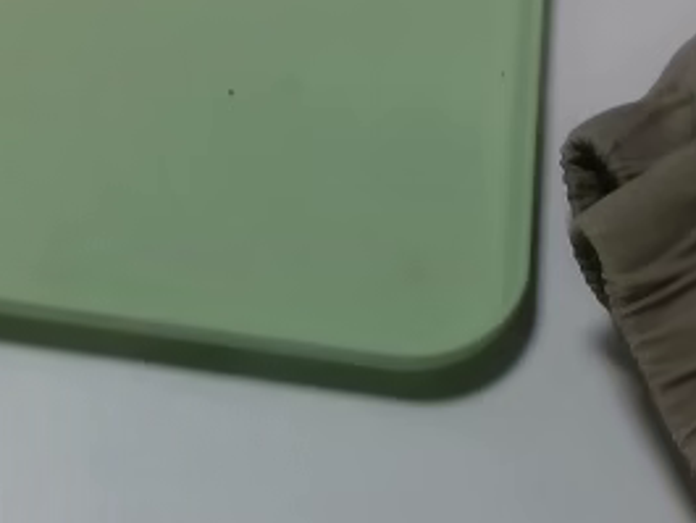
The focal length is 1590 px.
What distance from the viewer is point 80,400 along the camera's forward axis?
0.403 meters

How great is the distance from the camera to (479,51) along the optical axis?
0.482 metres

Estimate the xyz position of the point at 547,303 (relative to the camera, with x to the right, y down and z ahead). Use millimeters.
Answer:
(54, 12, 436)

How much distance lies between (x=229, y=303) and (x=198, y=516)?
0.061 m

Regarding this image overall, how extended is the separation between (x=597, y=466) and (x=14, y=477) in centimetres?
14.8

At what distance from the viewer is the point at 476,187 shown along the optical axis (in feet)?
1.484

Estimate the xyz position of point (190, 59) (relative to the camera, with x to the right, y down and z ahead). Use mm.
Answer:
(-46, -59, 468)

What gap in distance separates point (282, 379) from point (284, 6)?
12.8 centimetres

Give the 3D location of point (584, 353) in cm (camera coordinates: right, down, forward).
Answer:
(6.3, 2.5, 42.8)

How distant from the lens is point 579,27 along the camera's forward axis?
1.625 ft

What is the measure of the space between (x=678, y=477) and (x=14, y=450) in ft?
0.554

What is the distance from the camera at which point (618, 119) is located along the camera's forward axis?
42.3cm

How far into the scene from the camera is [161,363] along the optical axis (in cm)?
41.1

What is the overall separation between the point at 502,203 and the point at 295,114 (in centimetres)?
6.5

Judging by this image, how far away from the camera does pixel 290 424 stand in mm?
406

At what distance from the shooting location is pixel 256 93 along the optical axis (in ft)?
1.521

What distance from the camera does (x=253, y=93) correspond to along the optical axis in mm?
463

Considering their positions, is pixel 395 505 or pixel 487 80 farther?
pixel 487 80

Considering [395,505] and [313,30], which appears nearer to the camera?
[395,505]

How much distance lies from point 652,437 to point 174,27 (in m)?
0.183
